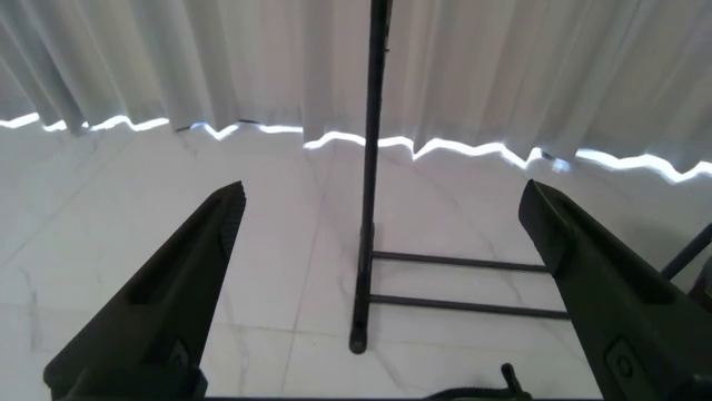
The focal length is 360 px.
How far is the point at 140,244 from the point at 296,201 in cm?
47.4

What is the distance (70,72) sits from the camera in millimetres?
1275

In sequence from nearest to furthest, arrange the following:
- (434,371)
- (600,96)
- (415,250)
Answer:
(434,371) < (415,250) < (600,96)

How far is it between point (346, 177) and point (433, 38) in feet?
1.789

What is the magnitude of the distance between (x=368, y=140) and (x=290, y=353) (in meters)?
0.513

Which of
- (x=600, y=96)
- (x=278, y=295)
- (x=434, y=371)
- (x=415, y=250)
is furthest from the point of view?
(x=600, y=96)

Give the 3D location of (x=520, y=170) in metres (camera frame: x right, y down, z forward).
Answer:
(0.619, -0.118, 1.374)

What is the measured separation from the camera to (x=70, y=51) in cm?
124.3

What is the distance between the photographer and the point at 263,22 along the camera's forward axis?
1.179 m

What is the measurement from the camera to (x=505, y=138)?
1.409m

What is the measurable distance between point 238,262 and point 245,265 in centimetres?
2.4

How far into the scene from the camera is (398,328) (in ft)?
2.856

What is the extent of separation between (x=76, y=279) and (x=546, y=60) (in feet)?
5.077

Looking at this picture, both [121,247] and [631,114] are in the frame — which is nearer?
[121,247]

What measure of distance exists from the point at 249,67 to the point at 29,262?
894mm

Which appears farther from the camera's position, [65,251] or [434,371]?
[65,251]

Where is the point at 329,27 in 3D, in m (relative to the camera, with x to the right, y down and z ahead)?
(-0.097, -0.586, 1.194)

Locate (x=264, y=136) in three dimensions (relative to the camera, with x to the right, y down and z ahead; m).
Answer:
(-0.386, -0.267, 1.458)

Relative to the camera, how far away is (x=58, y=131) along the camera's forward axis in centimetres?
140.2

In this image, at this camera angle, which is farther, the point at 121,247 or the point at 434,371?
the point at 121,247

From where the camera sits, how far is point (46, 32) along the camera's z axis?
1175 millimetres

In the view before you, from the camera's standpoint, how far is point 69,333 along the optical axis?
2.701ft

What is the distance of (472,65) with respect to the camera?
4.035 feet
